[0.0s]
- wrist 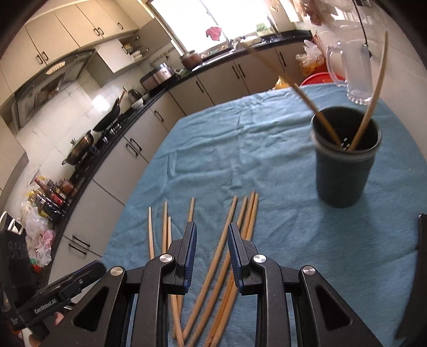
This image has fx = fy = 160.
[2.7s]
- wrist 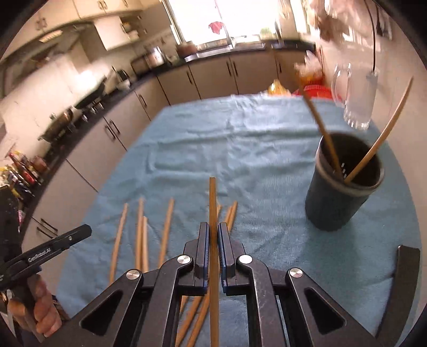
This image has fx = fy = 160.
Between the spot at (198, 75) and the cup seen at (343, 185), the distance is 58.2 inches.
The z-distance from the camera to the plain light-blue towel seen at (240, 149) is 11.9 inches.
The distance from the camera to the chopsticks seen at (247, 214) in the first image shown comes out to 8.7 inches.
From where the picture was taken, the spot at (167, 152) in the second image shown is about 14.1 inches away.
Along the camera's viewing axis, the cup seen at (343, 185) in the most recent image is 4.2 inches out.
